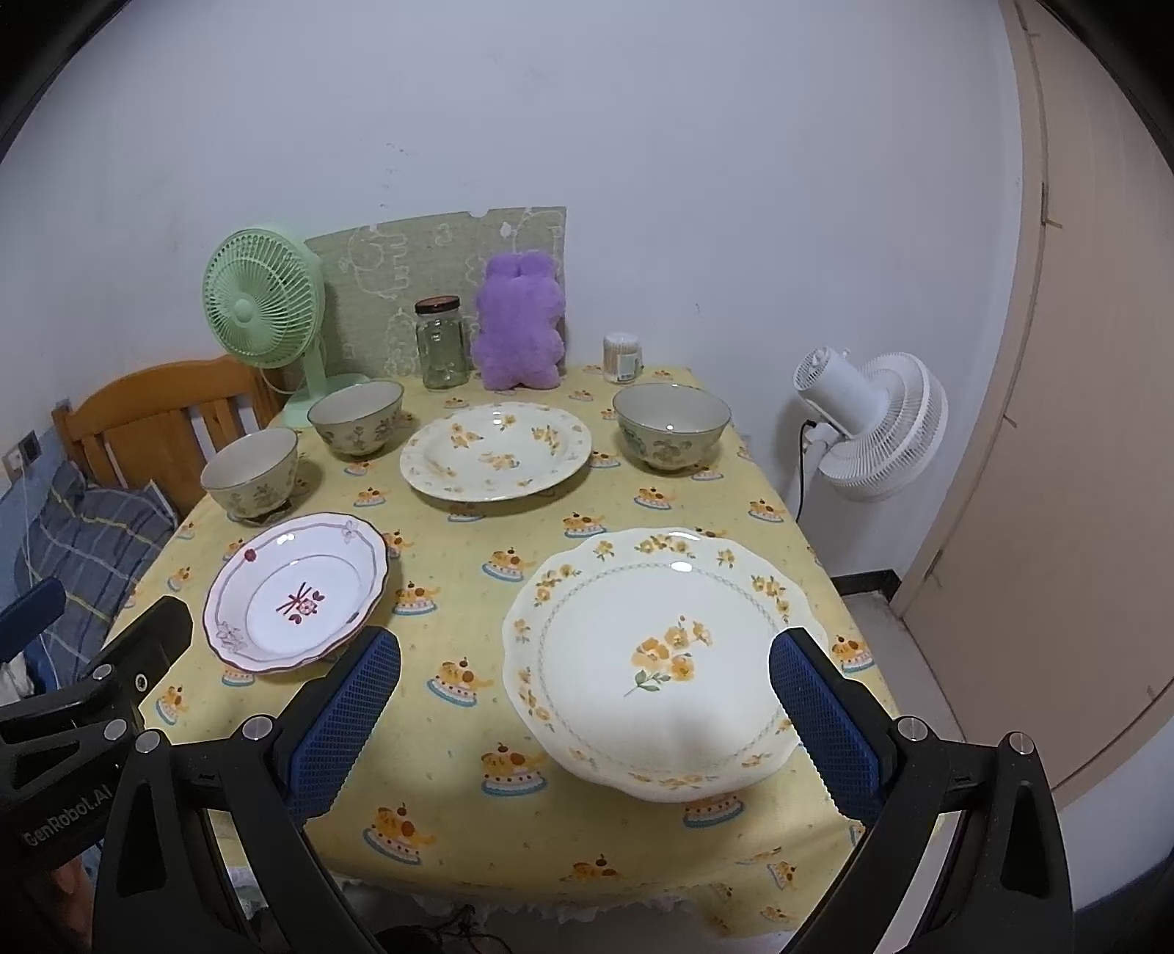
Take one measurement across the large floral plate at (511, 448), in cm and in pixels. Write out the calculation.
True span ≈ 20.3 cm
Edge pixels: (401, 463), (590, 440)
Span in the image = √((590 - 401)² + (463 - 440)²) = 190 px
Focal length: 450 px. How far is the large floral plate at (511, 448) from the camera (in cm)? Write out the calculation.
Distance = focal length · true span / span in the image = 450 · 20.3 / 190 = 48.1 cm
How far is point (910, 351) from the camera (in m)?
0.772
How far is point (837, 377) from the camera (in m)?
0.614
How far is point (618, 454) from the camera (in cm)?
52.2
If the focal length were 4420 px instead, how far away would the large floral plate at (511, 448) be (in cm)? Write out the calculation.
Distance = focal length · true span / span in the image = 4420 · 20.3 / 190 = 472.2 cm
